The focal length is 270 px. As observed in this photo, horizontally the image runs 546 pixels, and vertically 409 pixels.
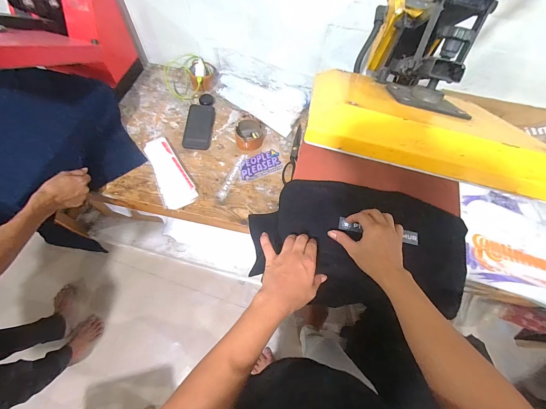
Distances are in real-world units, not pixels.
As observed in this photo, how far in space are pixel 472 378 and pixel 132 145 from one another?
921 mm

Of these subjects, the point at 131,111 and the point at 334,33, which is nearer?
the point at 334,33

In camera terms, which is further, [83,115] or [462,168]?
[83,115]

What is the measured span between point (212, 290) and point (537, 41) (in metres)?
1.484

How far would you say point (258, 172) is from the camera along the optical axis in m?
0.789

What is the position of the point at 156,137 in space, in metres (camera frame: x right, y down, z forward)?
(-0.362, -0.211, 0.831)

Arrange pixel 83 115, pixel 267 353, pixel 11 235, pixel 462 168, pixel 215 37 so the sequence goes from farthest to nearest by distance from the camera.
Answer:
pixel 267 353 > pixel 215 37 > pixel 83 115 > pixel 11 235 > pixel 462 168

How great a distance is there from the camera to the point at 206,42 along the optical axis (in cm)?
87.2

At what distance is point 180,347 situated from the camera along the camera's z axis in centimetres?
124.7

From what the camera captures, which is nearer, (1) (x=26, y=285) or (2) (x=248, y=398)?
(2) (x=248, y=398)

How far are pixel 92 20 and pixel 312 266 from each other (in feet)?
2.763

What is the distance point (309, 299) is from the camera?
0.438m

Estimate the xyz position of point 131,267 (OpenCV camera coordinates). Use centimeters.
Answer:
(-72.6, 32.2, 137.3)

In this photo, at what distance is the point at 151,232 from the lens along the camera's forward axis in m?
1.369

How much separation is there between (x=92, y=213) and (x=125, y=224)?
0.275 meters

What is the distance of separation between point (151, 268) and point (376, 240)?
1.244 meters

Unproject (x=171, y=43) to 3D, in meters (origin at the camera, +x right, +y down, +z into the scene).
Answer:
(-0.337, -0.537, 0.889)

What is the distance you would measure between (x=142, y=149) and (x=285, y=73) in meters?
0.524

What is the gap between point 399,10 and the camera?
0.576 m

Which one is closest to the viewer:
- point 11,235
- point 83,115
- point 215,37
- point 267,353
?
point 11,235

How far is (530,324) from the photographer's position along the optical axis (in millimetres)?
1129

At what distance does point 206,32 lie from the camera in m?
0.848

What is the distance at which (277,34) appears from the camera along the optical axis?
2.673 ft
